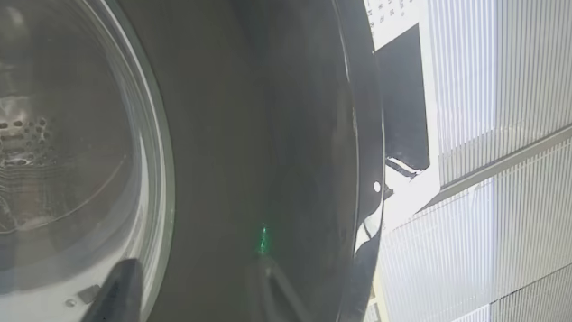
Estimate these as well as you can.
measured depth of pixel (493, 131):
149 cm
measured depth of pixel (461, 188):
153 cm
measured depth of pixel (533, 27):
137 cm
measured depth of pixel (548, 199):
169 cm
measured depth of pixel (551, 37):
141 cm
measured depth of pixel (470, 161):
151 cm
